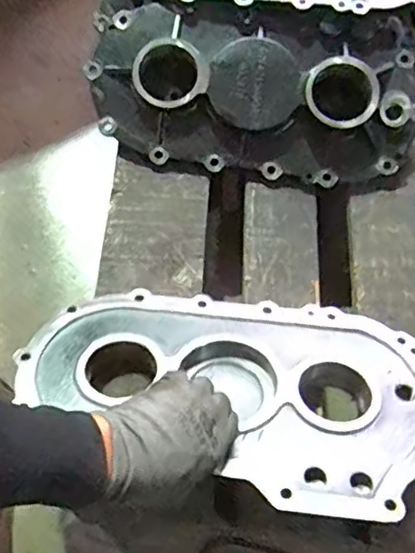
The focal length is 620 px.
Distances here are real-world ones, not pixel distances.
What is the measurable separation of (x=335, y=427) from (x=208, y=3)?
1.743ft

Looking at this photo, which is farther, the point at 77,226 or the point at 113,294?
the point at 77,226

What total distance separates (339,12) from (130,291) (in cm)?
42.1

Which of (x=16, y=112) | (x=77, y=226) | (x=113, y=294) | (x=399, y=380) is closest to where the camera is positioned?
(x=399, y=380)

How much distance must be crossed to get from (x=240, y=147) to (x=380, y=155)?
0.174 metres

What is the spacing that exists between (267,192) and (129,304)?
227 mm

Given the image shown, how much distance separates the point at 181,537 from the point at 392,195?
479mm

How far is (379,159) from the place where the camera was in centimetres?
76.3

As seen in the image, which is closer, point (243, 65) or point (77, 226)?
point (243, 65)

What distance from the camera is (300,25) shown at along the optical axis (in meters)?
0.753

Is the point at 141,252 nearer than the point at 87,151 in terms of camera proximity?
Yes

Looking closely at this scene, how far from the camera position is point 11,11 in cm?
110.8

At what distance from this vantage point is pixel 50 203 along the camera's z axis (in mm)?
919

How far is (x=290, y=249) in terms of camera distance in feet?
2.409

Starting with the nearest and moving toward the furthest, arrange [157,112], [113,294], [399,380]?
[399,380] → [113,294] → [157,112]

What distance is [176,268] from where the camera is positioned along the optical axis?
2.365 ft

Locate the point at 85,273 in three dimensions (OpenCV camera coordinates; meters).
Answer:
(-0.174, -0.005, 0.878)

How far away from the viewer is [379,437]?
0.570 metres

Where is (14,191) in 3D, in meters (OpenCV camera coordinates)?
(-0.291, -0.128, 0.930)

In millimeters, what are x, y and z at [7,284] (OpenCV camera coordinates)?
(-279, 11, 862)

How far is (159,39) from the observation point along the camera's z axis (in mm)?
762

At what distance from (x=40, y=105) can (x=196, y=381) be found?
67.8cm

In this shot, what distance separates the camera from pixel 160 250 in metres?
0.733
